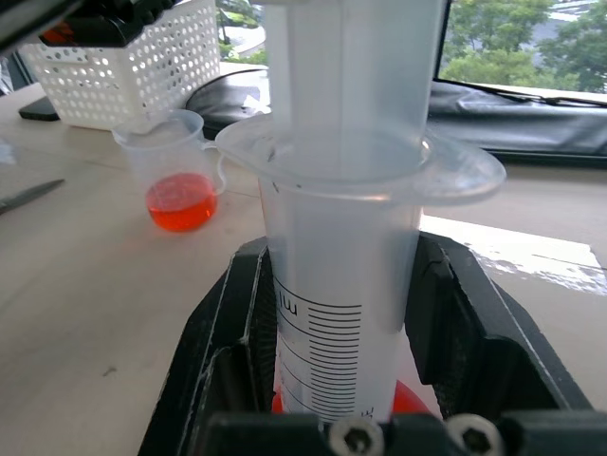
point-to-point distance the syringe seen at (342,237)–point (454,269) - 22 mm.
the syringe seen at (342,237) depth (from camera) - 69 mm.
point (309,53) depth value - 61 mm.
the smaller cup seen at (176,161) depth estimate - 293 mm.
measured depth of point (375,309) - 79 mm.
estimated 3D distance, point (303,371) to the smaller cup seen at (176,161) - 241 mm.
